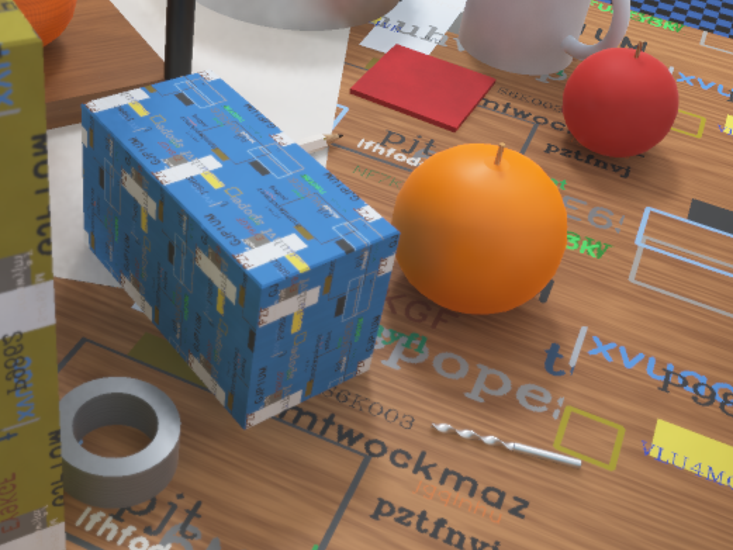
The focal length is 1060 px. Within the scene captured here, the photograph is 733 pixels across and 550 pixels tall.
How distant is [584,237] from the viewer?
559 mm

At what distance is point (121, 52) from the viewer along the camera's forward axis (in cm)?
59.5

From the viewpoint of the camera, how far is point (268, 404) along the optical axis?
1.390 ft

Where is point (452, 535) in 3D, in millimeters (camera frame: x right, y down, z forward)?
(32, 98, 404)

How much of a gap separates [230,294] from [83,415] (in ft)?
0.243

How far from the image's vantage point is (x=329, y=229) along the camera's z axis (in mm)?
404

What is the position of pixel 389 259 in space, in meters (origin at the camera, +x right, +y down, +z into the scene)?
(0.009, -0.006, 0.417)

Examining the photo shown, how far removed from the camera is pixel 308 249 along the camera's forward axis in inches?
15.49

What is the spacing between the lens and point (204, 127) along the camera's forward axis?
17.46 inches

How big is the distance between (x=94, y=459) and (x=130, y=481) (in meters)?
0.015

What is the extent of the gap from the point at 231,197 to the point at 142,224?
4.8cm

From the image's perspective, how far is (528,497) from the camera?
0.423 meters

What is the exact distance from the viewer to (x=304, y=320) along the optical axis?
404 mm
